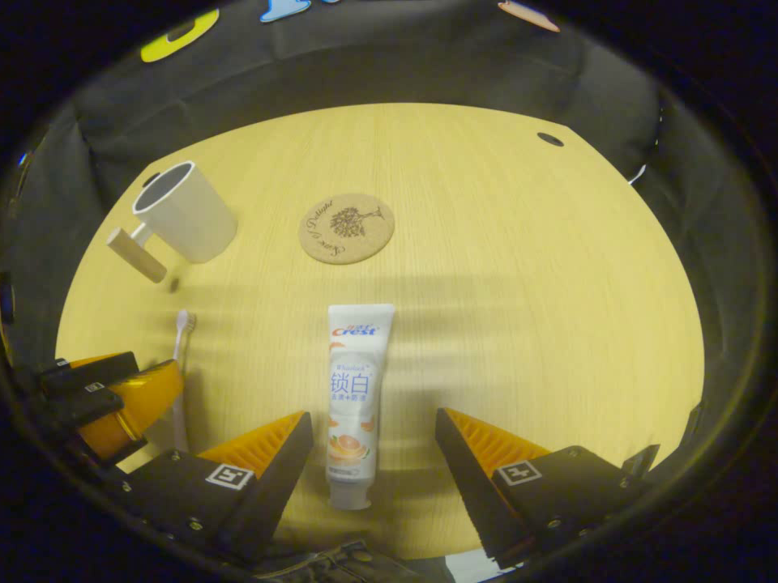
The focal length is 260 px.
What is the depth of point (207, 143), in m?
0.353
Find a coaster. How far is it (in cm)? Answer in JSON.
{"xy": [346, 227], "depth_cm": 21.9}
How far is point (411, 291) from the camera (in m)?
0.194
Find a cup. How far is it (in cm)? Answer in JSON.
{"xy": [181, 209], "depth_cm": 15.5}
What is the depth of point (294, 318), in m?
0.192
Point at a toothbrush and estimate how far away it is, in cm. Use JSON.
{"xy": [184, 321], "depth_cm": 18.5}
